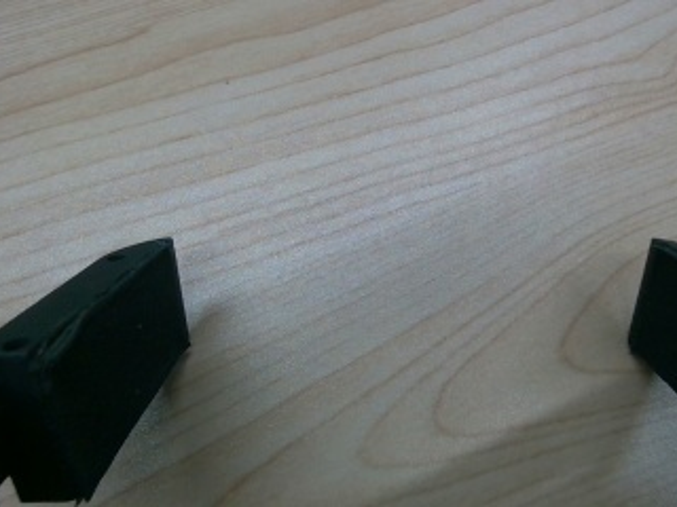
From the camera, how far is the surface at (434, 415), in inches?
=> 3.7 in
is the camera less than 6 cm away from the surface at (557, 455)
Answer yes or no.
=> No
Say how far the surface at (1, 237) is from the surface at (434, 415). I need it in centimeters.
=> 11.0 cm
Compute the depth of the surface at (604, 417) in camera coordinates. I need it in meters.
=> 0.092 m
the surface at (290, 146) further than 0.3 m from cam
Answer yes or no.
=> No
